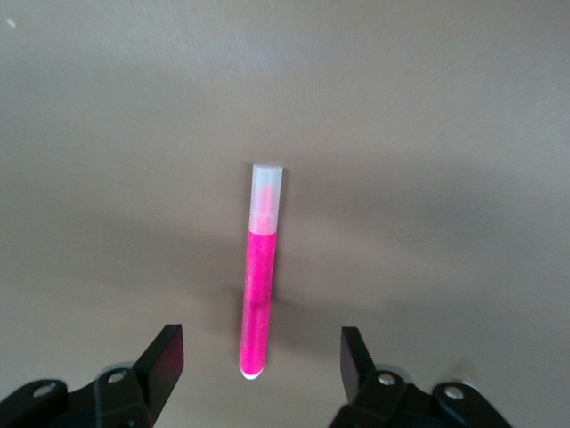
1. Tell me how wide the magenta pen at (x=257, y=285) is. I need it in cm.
1.6 centimeters
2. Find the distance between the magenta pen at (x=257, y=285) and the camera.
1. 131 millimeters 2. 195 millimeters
2
